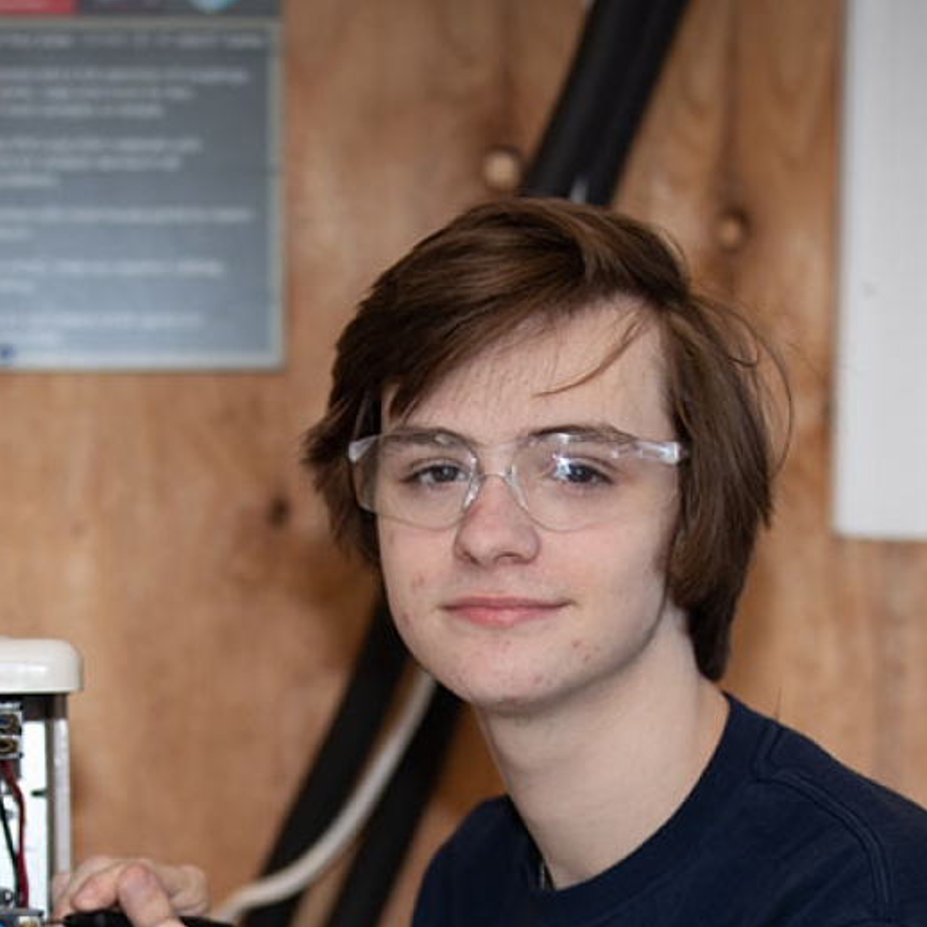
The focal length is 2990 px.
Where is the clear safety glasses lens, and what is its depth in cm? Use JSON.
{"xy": [530, 476], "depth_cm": 136.4}
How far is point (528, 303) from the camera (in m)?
1.367
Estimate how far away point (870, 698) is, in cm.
183.0
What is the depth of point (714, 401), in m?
1.383
